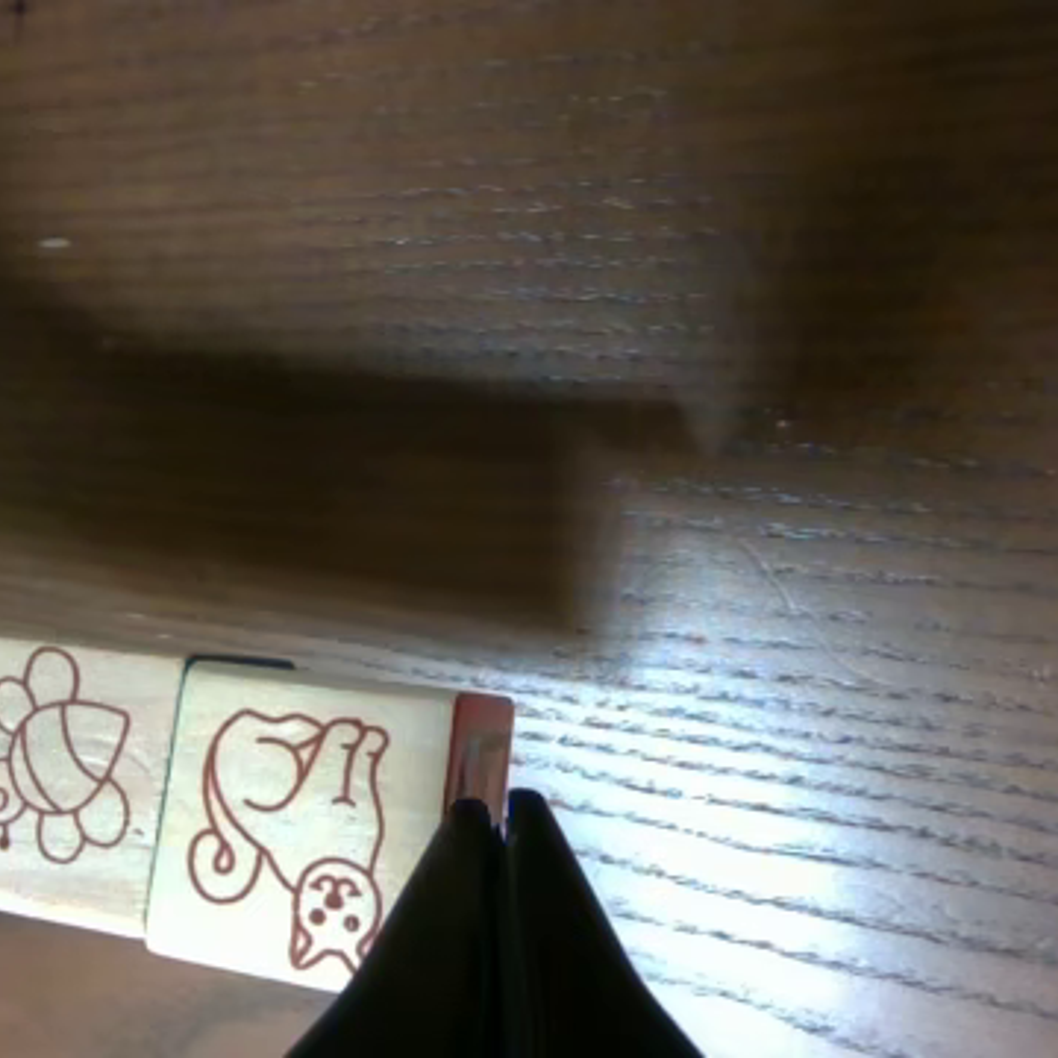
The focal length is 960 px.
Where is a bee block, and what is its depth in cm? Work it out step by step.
Location: (45, 789)
Edge pixels: (24, 913), (66, 646)
Span in pixels = √((66 − 24)² + (913 − 646)²) = 270 px
True span ≈ 3.0 cm
Depth = focal length × true span / span in pixels = 960 × 3.0 / 270 = 10.7 cm
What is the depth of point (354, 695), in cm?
10.0
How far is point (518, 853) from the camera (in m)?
0.08
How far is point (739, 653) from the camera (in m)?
0.13
